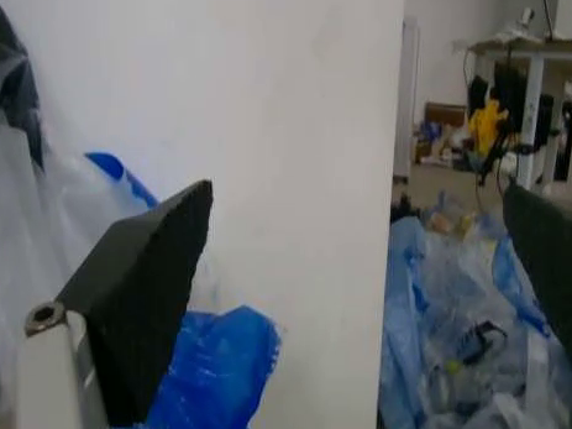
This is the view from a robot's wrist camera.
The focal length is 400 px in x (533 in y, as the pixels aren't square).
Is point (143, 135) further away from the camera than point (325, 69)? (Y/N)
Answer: N
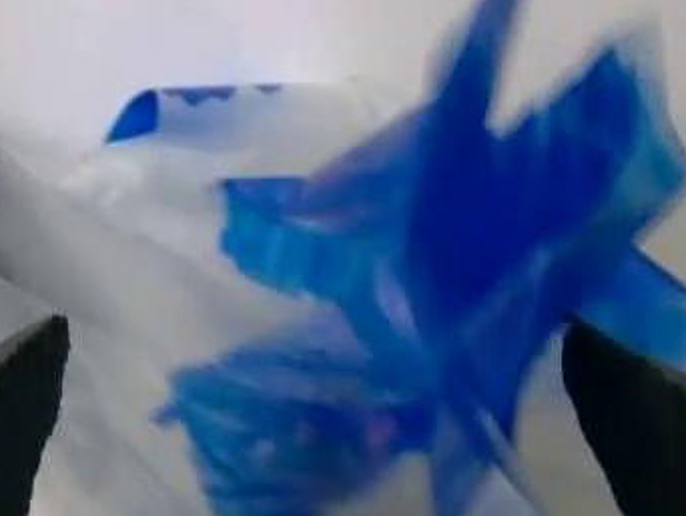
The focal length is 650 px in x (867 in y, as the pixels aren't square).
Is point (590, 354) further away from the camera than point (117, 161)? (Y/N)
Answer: N
